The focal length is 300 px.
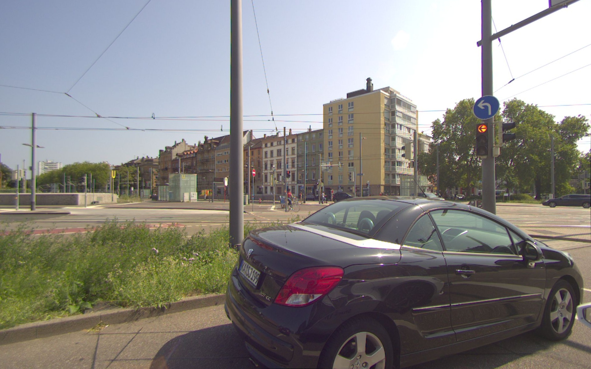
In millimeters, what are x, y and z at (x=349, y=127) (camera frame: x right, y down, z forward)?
(12033, -13231, 70385)

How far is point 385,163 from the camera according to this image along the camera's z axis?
221 feet

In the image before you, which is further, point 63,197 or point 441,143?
point 441,143

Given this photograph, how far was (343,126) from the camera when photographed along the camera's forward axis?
71.1 meters

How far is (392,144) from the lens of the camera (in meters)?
67.7

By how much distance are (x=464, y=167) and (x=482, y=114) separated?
59.1 metres

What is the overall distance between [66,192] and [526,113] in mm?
76742

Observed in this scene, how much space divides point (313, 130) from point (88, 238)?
242 ft

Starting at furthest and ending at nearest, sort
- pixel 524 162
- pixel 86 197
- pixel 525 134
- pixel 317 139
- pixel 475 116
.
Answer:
pixel 317 139, pixel 524 162, pixel 525 134, pixel 86 197, pixel 475 116

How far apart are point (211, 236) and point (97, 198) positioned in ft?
130

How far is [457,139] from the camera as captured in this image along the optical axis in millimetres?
60616

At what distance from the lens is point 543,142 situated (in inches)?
2231

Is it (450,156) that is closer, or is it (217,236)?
(217,236)

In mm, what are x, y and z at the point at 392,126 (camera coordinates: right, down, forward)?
(21234, -13034, 67746)

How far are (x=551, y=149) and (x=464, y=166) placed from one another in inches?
584

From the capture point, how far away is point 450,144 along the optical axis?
6847 centimetres

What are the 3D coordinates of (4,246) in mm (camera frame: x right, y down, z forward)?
(-4277, 833, 4424)

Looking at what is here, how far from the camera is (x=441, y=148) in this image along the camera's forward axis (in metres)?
61.8

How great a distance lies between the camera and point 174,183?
46607 millimetres

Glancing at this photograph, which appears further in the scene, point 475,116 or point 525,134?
point 525,134

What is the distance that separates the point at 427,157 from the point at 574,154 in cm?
2990

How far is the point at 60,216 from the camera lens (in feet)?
57.0

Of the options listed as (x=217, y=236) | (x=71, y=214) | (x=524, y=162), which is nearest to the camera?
(x=217, y=236)
